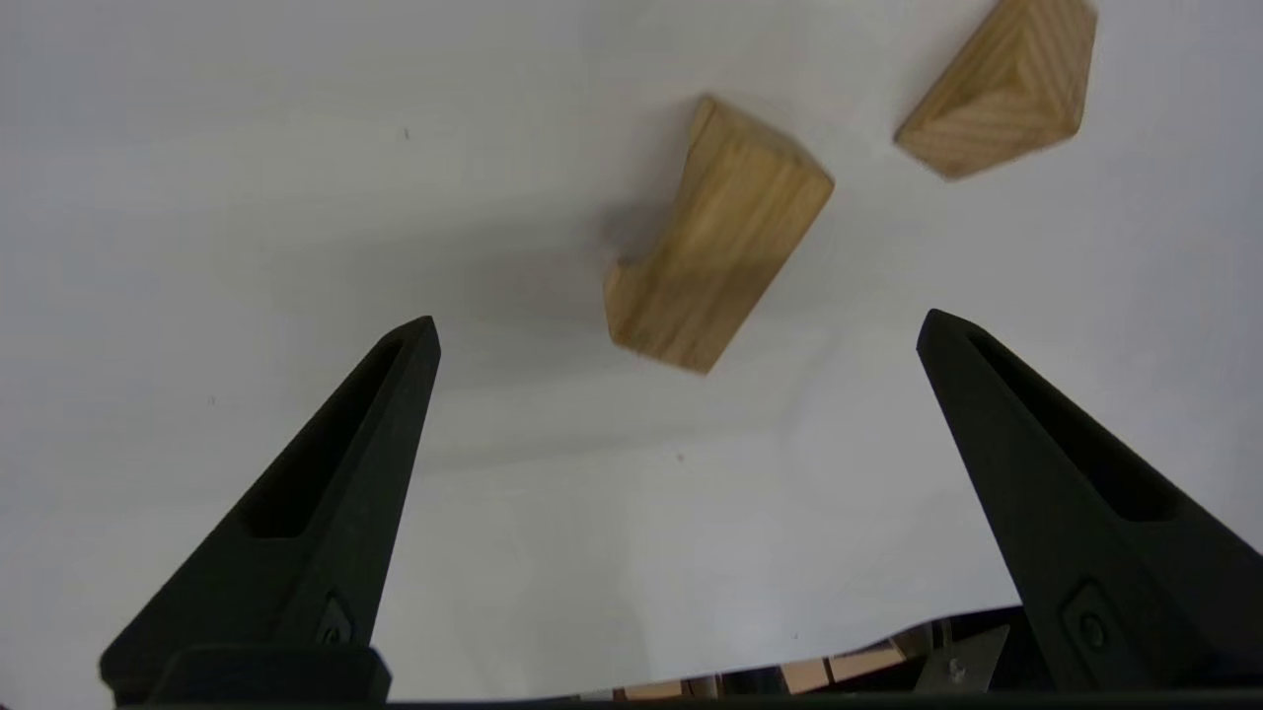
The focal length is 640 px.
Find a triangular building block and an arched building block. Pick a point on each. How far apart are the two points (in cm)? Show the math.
Triangular building block: at (1000, 90), depth ~ 14.3 cm
Arched building block: at (711, 241), depth ~ 14.6 cm
Gap in the image plane ~ 7.3 cm
Depth gap = 14.6 - 14.3 = 0.3 cm
Straight-line distance = sqrt(gap in the image plane**2 + depth gap**2) = sqrt(7.3**2 + 0.3**2) = 7.3 cm
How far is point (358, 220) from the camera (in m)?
0.165
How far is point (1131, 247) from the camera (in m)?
0.197
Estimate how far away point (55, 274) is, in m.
0.164
